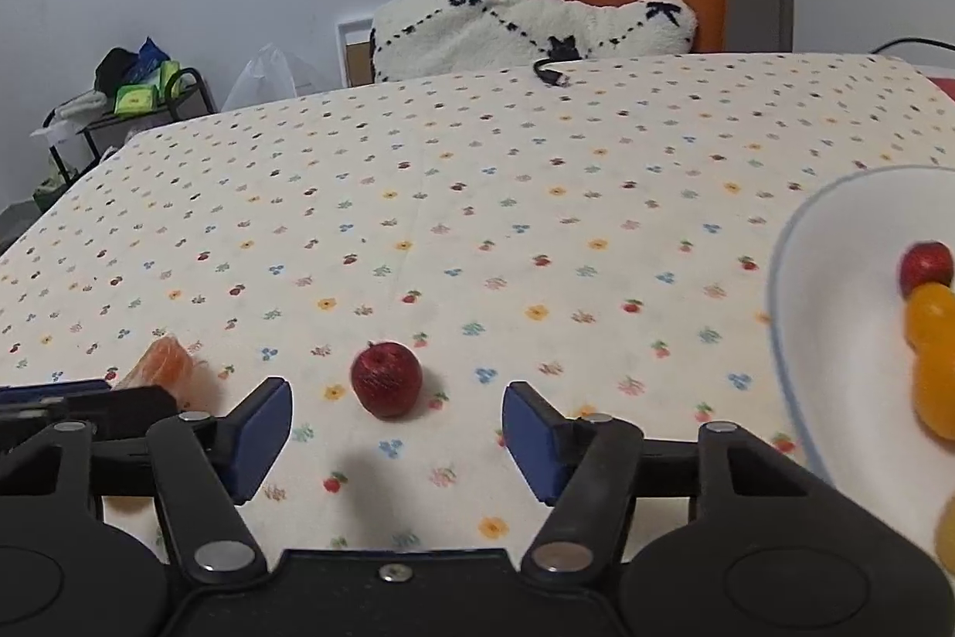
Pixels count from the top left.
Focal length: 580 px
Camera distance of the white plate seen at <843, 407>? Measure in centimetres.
Close to 13.1 cm.
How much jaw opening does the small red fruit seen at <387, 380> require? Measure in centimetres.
Roughly 2.4 cm.
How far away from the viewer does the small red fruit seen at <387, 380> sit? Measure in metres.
Around 0.181 m.
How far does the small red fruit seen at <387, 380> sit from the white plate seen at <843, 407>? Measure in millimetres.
Estimated: 147 mm.
